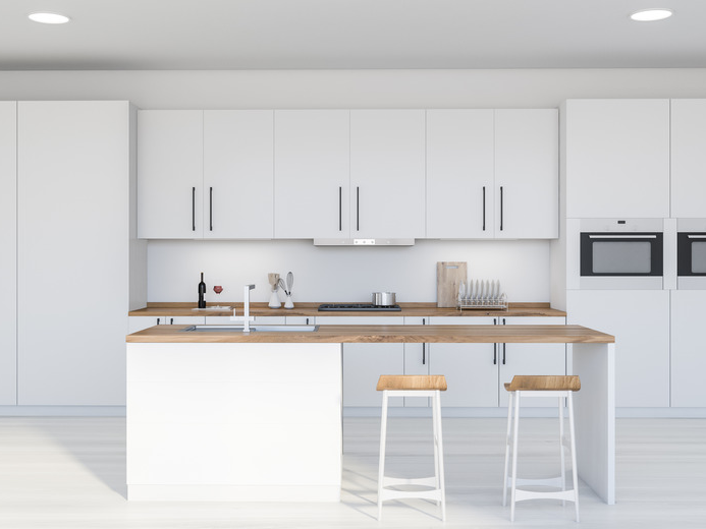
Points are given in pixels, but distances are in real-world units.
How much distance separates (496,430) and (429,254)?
1.68 meters

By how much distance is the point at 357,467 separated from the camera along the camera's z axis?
4.01 metres

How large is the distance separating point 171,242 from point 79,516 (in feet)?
9.92

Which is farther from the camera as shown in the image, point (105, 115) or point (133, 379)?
point (105, 115)

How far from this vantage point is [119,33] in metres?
4.82

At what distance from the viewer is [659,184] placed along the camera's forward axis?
17.2 ft

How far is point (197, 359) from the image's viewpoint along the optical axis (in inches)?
133

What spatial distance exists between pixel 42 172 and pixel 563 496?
14.7ft

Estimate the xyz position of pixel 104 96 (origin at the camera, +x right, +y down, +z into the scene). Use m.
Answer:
(-2.16, -1.46, 5.80)

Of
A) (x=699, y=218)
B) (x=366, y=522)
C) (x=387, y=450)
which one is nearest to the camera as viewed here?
(x=366, y=522)

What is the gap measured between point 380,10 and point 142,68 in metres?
2.41

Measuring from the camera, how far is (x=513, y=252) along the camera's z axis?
5855 millimetres

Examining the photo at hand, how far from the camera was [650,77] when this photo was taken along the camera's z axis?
226 inches

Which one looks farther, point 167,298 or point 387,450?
point 167,298

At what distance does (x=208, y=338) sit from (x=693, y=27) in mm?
3998

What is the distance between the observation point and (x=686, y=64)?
5.62m

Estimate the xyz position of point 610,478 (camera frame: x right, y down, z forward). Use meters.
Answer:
(1.30, 1.08, 3.35)

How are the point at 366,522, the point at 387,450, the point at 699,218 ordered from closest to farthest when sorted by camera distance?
the point at 366,522 → the point at 387,450 → the point at 699,218

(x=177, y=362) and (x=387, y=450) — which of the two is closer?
(x=177, y=362)

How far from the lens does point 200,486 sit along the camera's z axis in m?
3.40

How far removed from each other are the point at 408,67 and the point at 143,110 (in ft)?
7.40

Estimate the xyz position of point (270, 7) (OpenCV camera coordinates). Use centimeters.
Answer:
(-54, -167, 434)

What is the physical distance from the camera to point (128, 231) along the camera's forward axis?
5.33 metres
